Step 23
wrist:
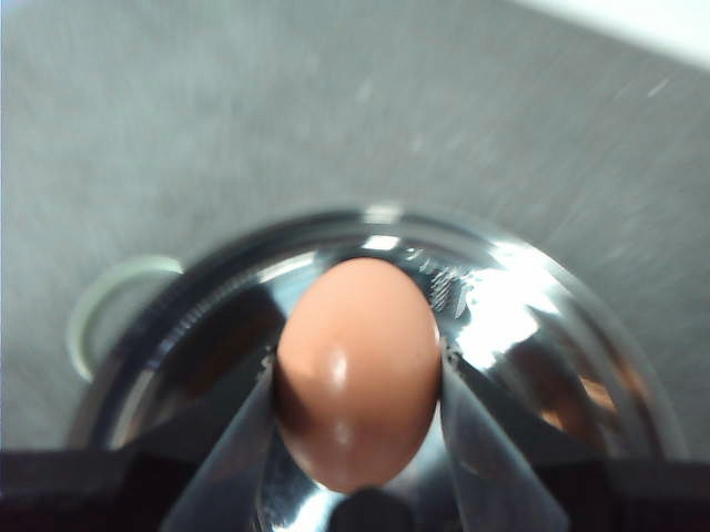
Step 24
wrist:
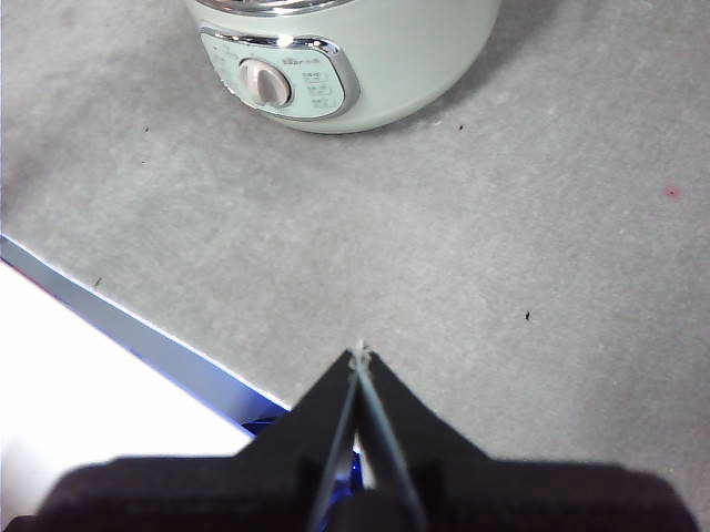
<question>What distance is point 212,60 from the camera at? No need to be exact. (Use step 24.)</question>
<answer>Approximately 0.38m</answer>
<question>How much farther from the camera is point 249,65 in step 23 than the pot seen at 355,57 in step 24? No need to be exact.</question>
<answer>0.16m</answer>
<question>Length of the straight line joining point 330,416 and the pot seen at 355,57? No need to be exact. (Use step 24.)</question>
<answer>Approximately 0.29m</answer>
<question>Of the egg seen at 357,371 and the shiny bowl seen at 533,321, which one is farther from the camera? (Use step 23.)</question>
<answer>The shiny bowl</answer>
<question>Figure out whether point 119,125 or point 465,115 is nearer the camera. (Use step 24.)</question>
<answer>Point 465,115</answer>
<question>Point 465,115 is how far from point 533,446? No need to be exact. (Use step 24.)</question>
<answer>Approximately 0.25m</answer>
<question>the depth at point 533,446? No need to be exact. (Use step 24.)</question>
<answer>Approximately 0.30m</answer>
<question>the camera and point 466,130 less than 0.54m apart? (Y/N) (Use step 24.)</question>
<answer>Y</answer>
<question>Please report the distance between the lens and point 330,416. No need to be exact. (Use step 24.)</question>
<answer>Approximately 0.09m</answer>
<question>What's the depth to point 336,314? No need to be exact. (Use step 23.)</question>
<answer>Approximately 0.12m</answer>
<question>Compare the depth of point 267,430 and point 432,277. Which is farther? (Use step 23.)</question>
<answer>Point 432,277</answer>
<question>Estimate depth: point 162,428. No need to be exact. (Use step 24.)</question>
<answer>Approximately 0.36m</answer>
